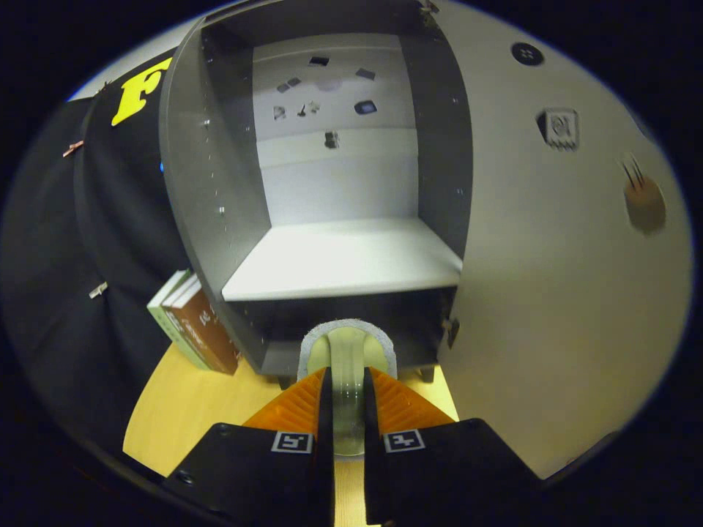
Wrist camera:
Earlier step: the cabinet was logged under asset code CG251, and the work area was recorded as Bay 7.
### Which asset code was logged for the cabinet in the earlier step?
CG251

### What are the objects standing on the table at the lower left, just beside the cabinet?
Books

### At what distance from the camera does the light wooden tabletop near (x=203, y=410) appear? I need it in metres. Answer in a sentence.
I'd estimate 0.37 m.

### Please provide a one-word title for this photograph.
Cabinet

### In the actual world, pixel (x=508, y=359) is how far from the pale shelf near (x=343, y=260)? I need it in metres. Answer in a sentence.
My estimate is 0.28 m.

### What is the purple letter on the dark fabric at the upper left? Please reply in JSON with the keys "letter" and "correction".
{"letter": "F", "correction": "The letter is yellow, not purple."}

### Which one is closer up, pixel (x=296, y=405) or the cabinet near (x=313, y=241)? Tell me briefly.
Pixel (x=296, y=405), it seems.

